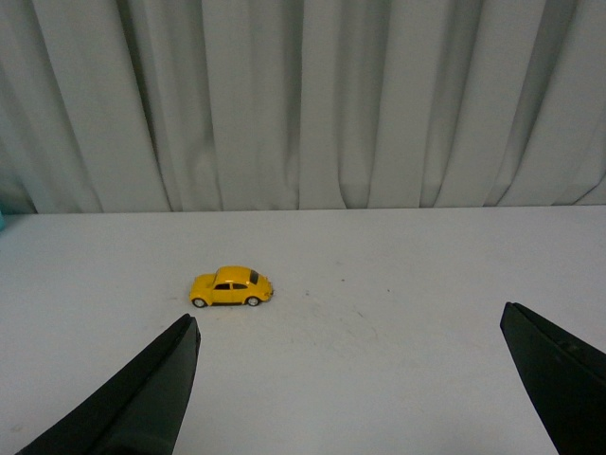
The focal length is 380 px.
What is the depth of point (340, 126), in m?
0.596
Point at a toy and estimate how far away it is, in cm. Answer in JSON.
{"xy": [237, 284], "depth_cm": 45.7}
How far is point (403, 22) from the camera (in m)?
0.502
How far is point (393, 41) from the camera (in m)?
0.515
